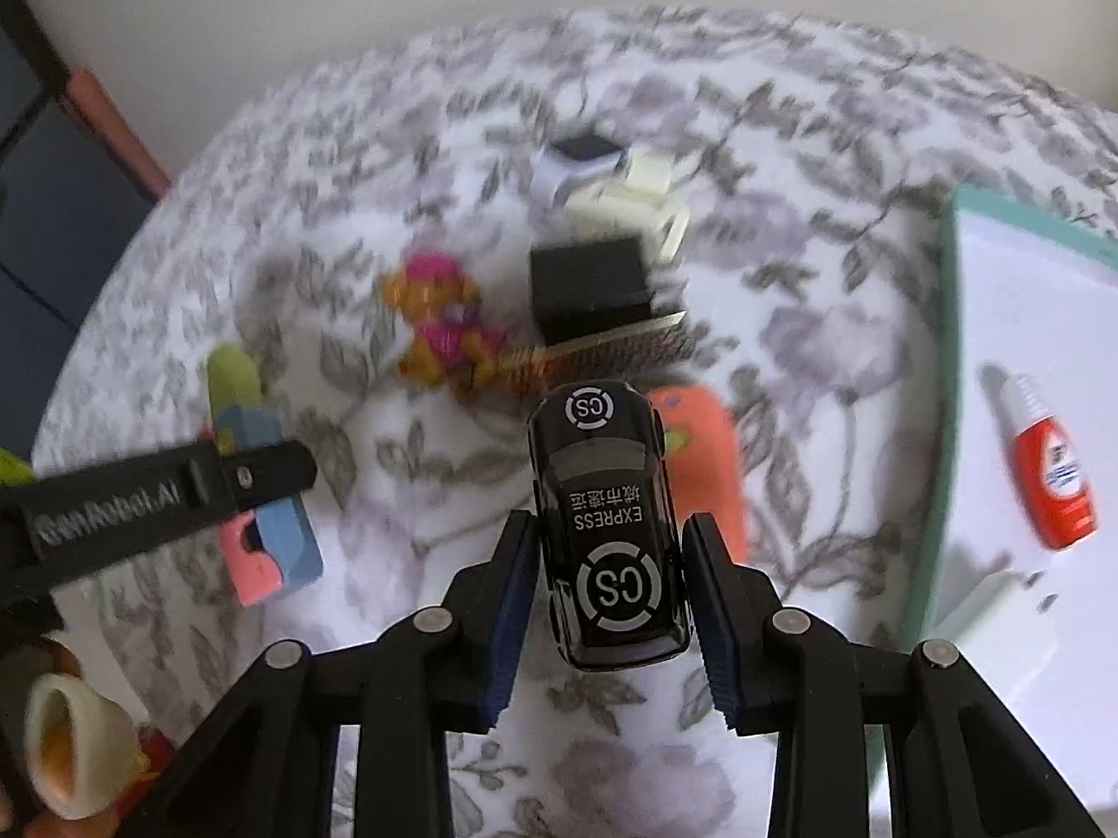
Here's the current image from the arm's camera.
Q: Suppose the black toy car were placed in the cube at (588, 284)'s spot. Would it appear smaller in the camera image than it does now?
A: Yes.
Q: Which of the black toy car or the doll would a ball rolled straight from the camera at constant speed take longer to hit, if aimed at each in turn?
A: The doll.
